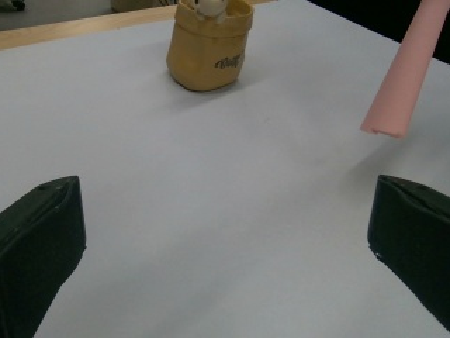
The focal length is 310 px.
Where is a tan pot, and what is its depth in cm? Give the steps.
Position in the image: (207, 47)
Edges: (172, 36), (244, 50)
Size in pixels = sqrt((244 - 172)^2 + (50 - 36)^2) = 73 px
Real size ≈ 7.5 cm
Distance from the camera = focal length * real size / size in pixels = 310 * 7.5 / 73 = 31.8 cm
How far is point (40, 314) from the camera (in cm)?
7.0
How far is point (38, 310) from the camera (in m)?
0.070
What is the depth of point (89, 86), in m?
0.313
